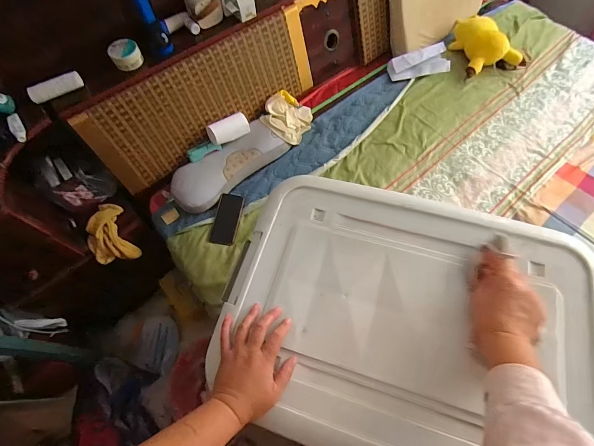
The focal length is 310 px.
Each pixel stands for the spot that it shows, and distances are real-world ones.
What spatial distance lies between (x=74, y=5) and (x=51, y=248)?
68.2 cm

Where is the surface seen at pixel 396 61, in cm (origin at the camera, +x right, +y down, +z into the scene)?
(39.1, -63.1, 122.9)

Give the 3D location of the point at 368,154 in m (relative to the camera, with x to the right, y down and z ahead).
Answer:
(0.246, -0.238, 1.081)

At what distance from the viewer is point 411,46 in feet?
4.04

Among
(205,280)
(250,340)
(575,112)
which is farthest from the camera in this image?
(575,112)

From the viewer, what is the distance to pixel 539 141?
107.1 centimetres

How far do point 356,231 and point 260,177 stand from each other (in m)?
0.55

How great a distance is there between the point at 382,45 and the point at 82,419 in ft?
5.59

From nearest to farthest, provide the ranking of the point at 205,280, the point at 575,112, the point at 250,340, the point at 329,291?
the point at 250,340 < the point at 329,291 < the point at 205,280 < the point at 575,112

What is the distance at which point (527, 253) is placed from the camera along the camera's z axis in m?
0.55

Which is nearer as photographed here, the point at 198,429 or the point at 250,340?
the point at 198,429

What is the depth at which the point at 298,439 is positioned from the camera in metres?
0.45

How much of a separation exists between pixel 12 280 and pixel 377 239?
38.09 inches

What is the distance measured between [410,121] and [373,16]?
0.44 metres

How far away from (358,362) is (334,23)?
1.16 metres

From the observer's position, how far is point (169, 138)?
1.01 metres

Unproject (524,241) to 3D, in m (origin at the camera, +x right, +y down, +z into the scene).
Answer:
(0.403, 0.034, 0.555)

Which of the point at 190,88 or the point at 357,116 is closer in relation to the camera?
the point at 190,88

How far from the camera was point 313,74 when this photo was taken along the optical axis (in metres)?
1.20

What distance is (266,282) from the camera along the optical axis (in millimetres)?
568

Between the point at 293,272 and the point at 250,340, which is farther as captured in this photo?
the point at 293,272

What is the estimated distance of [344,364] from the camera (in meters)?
0.50

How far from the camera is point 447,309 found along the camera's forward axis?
507mm
